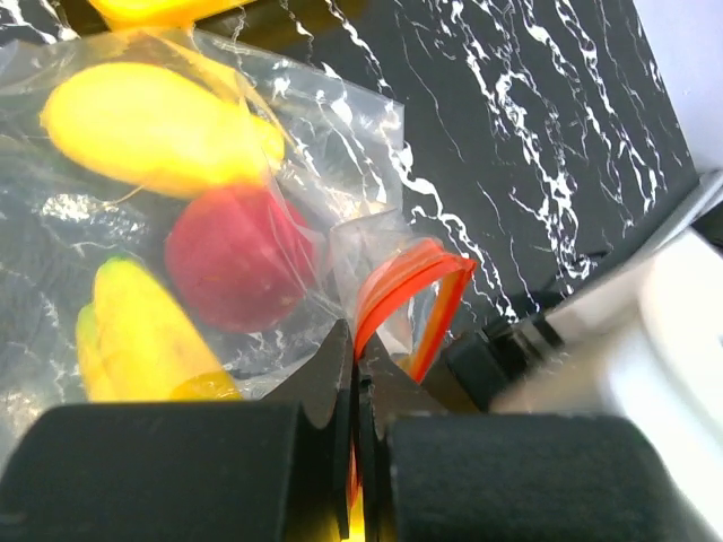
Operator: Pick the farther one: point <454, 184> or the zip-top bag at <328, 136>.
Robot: point <454, 184>
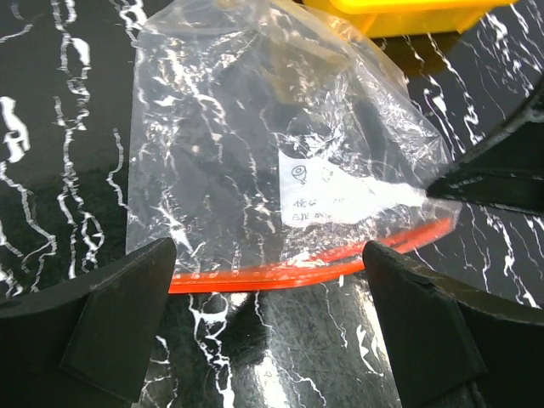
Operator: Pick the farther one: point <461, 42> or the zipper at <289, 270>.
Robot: point <461, 42>
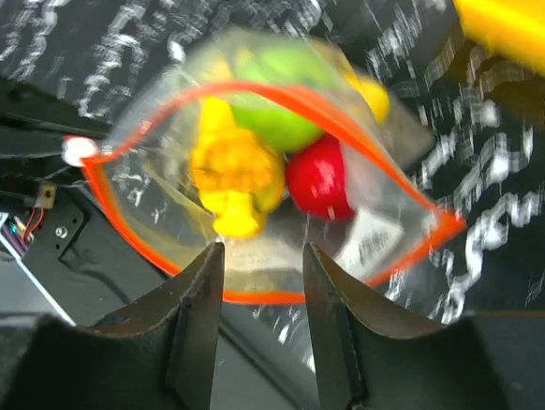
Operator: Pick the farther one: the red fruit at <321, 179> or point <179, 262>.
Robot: the red fruit at <321, 179>
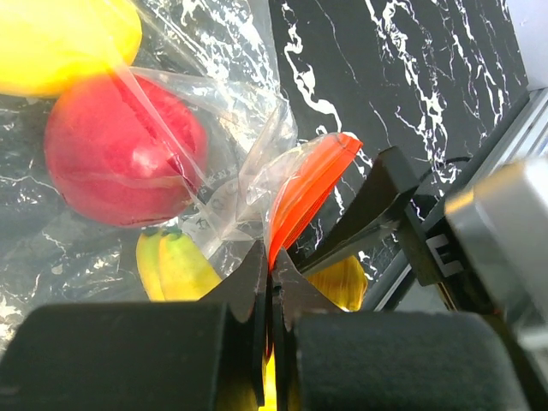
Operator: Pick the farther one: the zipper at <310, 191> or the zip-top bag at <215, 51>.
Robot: the zip-top bag
